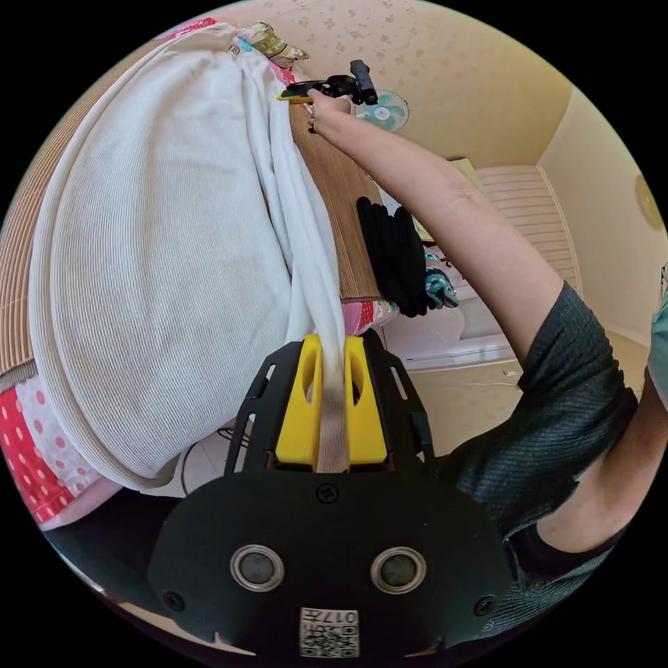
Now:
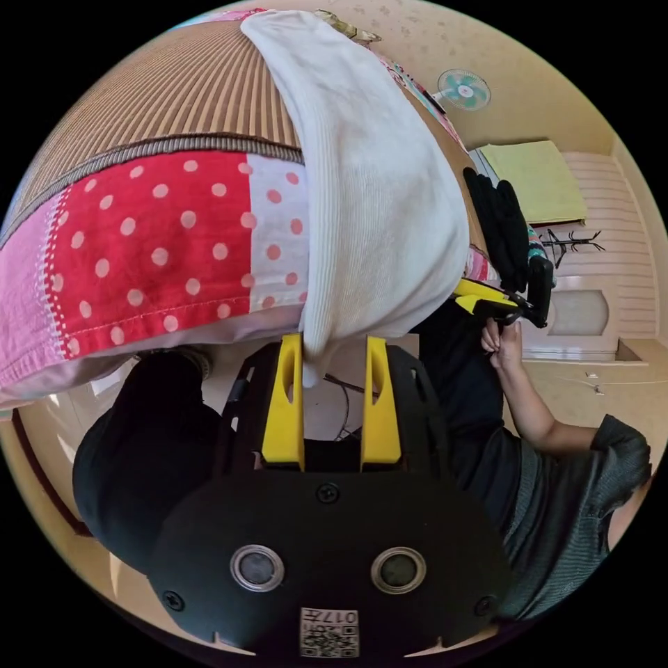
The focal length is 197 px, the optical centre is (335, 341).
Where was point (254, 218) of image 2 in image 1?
moved
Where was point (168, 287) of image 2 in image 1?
moved
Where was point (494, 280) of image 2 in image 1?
[384, 317]
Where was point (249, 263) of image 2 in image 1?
moved
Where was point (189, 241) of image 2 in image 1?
moved
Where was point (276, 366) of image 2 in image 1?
moved
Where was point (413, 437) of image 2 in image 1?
on the gripper
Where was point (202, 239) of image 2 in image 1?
moved
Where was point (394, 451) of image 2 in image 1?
on the gripper
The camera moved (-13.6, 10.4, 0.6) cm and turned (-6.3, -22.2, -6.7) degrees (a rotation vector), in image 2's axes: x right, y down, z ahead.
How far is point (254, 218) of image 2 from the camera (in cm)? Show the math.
Same point in image 1: it moved, so can't triangulate
Depth ≈ 8.8 cm
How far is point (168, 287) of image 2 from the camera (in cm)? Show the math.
Same point in image 1: it moved, so can't triangulate
Depth ≈ 7.1 cm
